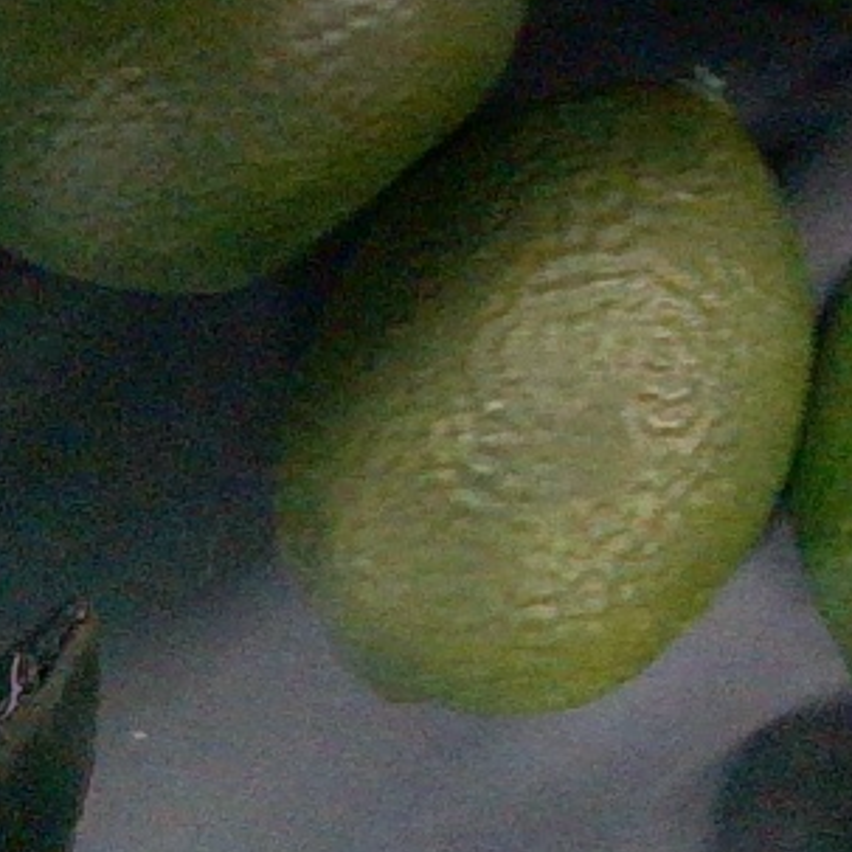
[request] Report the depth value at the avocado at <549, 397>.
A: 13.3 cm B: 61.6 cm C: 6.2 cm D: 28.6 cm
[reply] A
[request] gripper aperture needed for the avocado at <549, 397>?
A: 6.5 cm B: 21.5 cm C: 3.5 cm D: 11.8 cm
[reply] A
